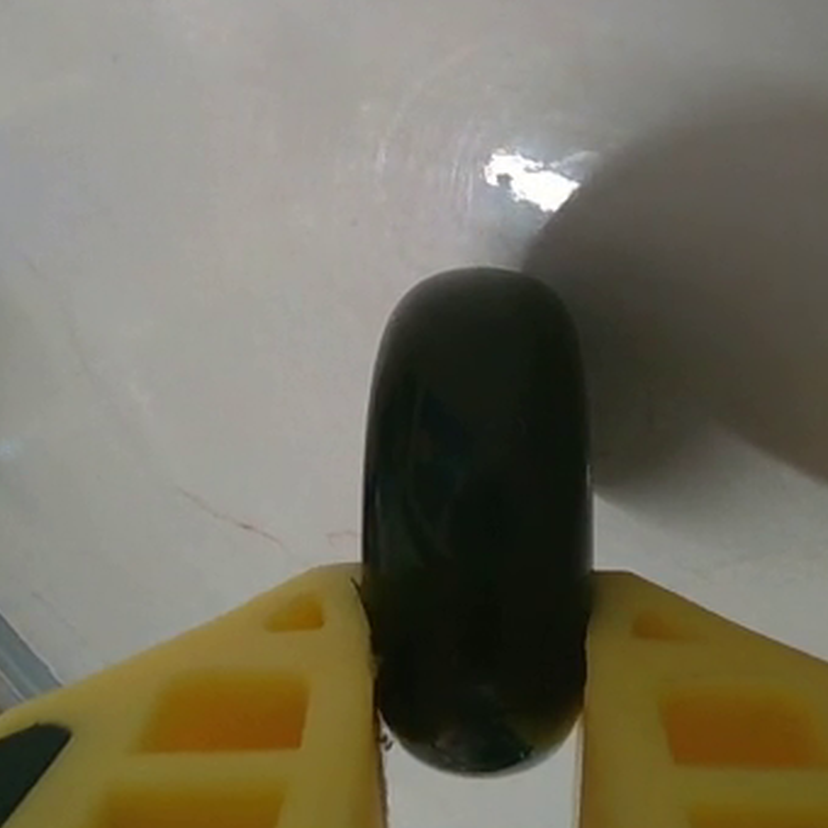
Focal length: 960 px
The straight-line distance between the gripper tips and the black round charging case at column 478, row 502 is 2.2 centimeters.
